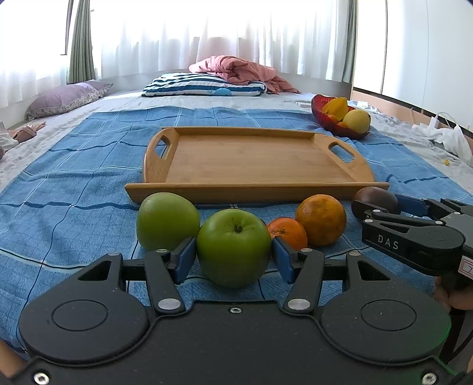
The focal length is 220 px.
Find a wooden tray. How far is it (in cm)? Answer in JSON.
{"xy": [206, 165], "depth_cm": 33.6}
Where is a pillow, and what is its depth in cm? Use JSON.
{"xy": [168, 83], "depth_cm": 109.7}
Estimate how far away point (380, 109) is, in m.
1.26
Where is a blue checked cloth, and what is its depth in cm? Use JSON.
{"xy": [68, 210], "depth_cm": 21.7}
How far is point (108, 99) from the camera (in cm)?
110.0
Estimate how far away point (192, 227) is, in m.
0.16
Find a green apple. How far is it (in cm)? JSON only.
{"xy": [233, 241], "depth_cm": 13.2}
